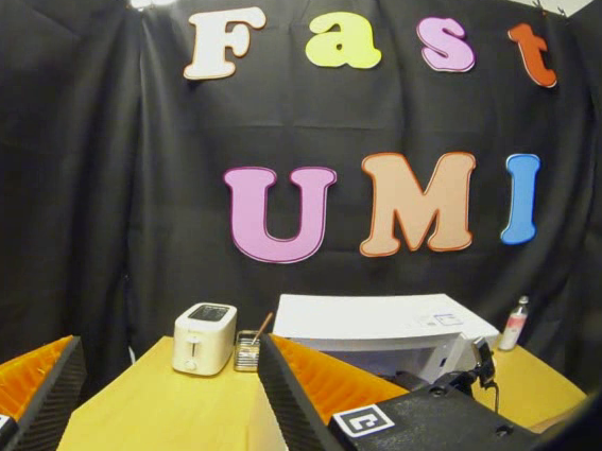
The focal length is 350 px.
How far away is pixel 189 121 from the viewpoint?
93.2cm

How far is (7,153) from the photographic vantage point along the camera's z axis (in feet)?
1.496

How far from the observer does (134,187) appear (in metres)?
0.932

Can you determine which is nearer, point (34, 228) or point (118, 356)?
point (34, 228)

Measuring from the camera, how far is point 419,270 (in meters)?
0.909

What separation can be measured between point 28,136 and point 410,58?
106.5 centimetres

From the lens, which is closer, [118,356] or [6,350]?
[6,350]

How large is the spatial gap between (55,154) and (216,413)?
735mm

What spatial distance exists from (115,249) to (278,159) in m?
0.542

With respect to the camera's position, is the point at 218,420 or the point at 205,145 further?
the point at 205,145

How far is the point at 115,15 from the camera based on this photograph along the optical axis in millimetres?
783

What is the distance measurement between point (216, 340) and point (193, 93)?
80.0 cm

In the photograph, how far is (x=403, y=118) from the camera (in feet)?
2.946

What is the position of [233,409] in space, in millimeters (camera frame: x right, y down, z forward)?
(-97, 429, 599)

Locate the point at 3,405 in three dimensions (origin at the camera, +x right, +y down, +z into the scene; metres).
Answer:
(-0.082, 0.072, 0.062)

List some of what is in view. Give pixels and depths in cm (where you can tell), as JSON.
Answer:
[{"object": "microwave", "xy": [381, 319], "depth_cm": 61.5}, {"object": "small utensil holder", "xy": [247, 350], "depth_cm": 78.3}, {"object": "table", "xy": [153, 444]}, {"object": "white toaster", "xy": [204, 336], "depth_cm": 68.3}, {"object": "bottle", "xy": [515, 324]}]

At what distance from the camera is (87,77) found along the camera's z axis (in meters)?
0.687

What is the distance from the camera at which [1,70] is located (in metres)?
0.400
